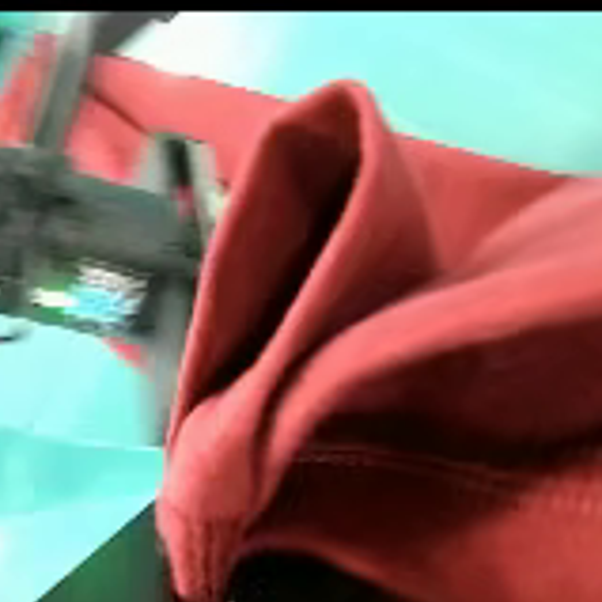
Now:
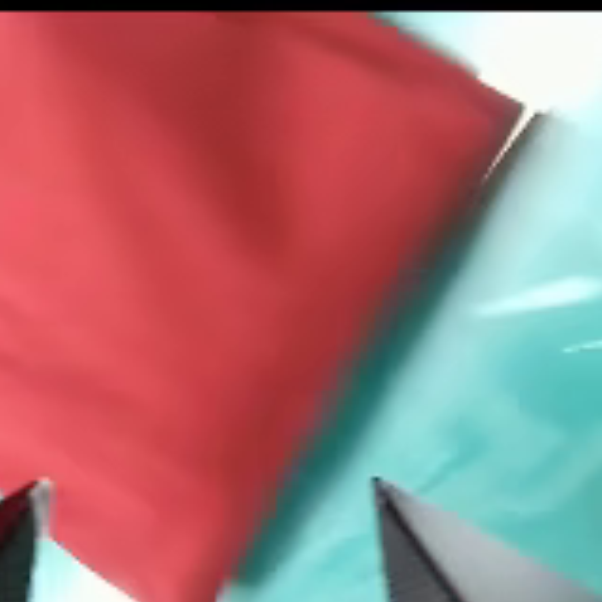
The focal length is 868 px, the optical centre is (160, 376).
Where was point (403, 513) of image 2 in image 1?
on the gripper
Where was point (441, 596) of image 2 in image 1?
on the gripper
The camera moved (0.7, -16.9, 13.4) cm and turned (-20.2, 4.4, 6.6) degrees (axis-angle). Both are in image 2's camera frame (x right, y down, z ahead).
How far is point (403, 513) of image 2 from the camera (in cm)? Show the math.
Match in image 1: it moves with the camera, so can't triangulate
Depth by eye ≈ 15.8 cm
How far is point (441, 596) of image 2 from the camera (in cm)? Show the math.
Match in image 1: it moves with the camera, so can't triangulate
Depth by eye ≈ 13.9 cm
